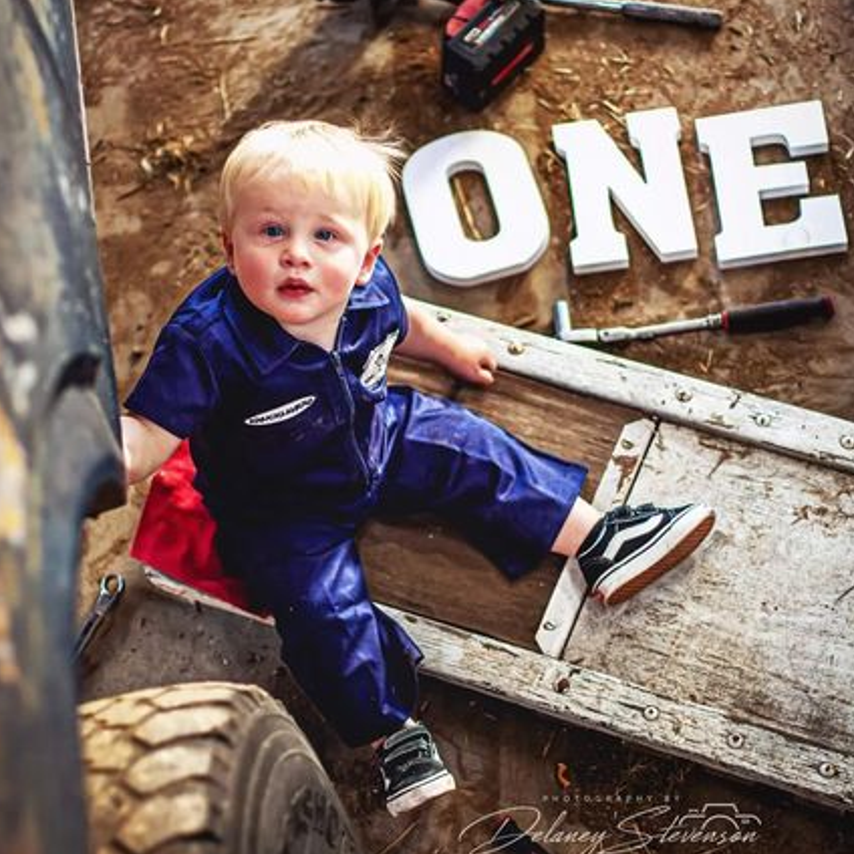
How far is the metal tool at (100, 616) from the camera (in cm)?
301.4
